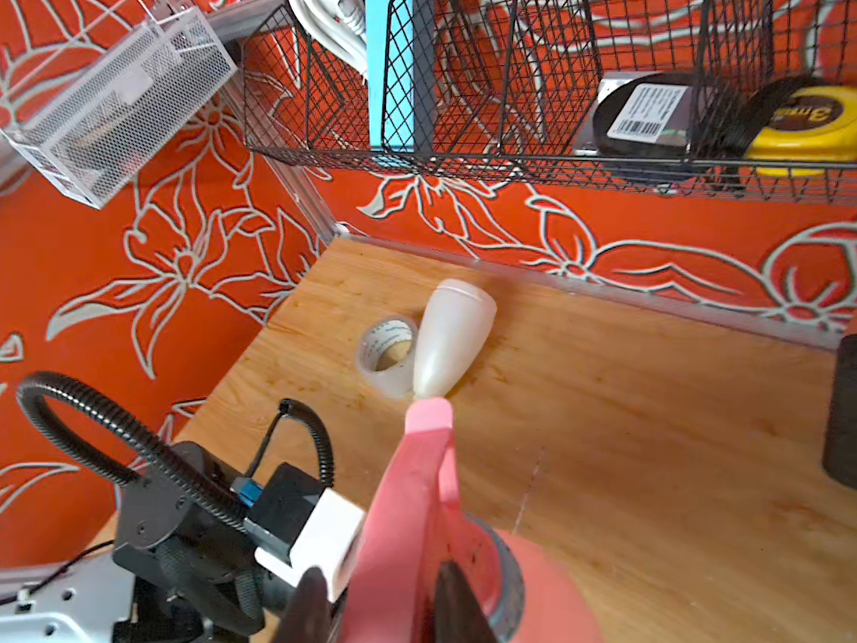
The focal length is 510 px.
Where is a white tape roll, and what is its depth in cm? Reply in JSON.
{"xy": [396, 331], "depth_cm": 69.3}
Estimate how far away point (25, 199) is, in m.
0.67
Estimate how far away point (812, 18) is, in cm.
32.3
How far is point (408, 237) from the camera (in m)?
0.86
